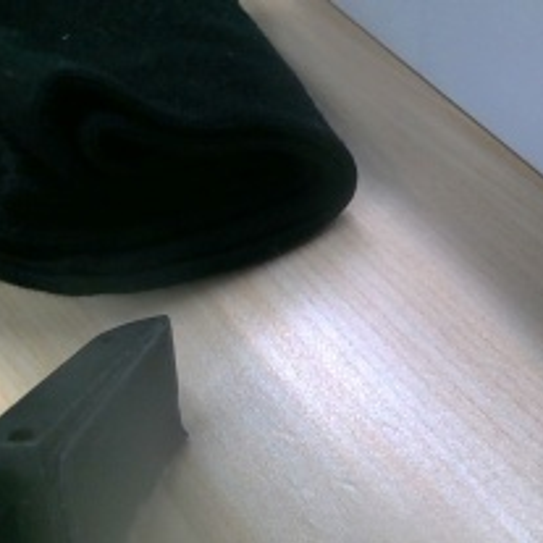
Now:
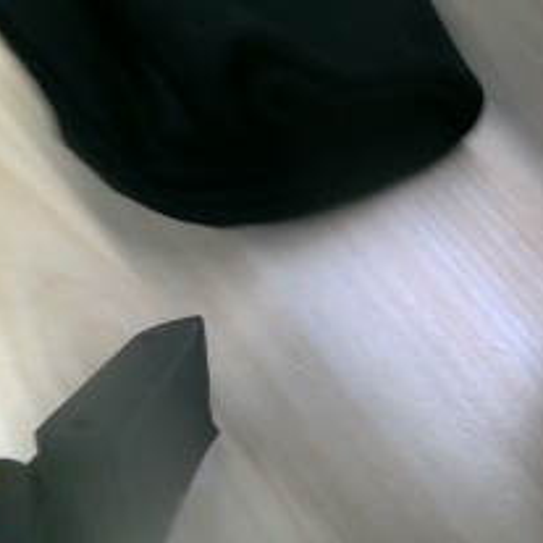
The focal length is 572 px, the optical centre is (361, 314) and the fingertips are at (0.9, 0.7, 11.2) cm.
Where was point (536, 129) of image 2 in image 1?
[422, 201]
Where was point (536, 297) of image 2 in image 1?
[427, 365]
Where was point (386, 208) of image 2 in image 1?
[264, 280]
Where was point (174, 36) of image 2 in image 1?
out of view
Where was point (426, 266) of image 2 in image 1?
[305, 337]
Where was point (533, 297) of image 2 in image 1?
[424, 365]
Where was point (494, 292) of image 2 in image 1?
[380, 362]
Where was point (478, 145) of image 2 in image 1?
[363, 218]
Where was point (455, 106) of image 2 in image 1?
[324, 168]
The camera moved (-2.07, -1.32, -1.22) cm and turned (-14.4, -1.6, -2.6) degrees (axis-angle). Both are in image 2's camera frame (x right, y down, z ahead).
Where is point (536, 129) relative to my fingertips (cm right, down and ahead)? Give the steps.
In image 1: (422, 201)
Lens distortion: small
Corrected for the turn = (422, 201) rotated by (14.4, 1.6, 2.6) degrees = (453, 43)
Shift in y = 43 - 129 = -86 px
Pixels from centre = 43 - 314 = -271 px
Depth = (focal length * move down - pixels from centre * move ahead) / shift = (572 * (-1.32) - (-271) * (-1.22)) / (-86) = (-755.04 - 330.62) / (-86) = -1085.66 / (-86) = 12.6 cm
Right of the camera = (x - centre x) * depth / focal length = (536 - 361) * 12.6 / 572 = 3.9 cm
Down from the camera = (y - centre y) * depth / focal length = (129 - 314) * 12.6 / 572 = -4.1 cm
From the fingertips = (right, down, depth) - fingertips = (3.9, -4.1, 12.6) - (0.9, 0.7, 11.2) = (3.0, -4.8, 1.4) cm
If I closed now, would that point be between the fingertips? no
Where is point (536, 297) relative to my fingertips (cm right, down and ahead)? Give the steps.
In image 1: (427, 365)
Lens distortion: small
Corrected for the turn = (427, 365) rotated by (14.4, 1.6, 2.6) degrees = (445, 224)
Shift in x = 445 - 536 = -91 px
Pixels from centre = 445 - 361 = 84 px
Depth = (focal length * move right - pixels from centre * move ahead) / shift = (572 * (-2.07) - 84 * (-1.22)) / (-91) = (-1184.04 - (-102.48)) / (-91) = -1081.56 / (-91) = 11.9 cm
Right of the camera = (x - centre x) * depth / focal length = (536 - 361) * 11.9 / 572 = 3.6 cm
Down from the camera = (y - centre y) * depth / focal length = (297 - 314) * 11.9 / 572 = -0.4 cm
From the fingertips = (right, down, depth) - fingertips = (3.6, -0.4, 11.9) - (0.9, 0.7, 11.2) = (2.7, -1.1, 0.7) cm
If I closed now, would that point be between the fingertips? maybe
